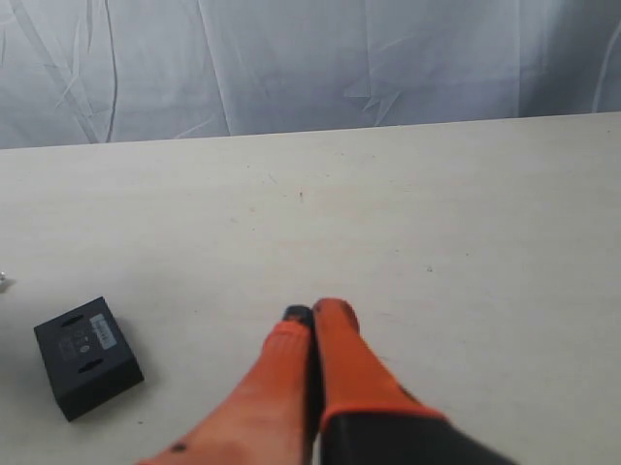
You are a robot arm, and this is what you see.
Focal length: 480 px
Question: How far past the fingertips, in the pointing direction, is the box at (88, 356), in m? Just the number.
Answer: 0.179

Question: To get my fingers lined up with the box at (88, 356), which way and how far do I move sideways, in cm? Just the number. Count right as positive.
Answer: -15.2

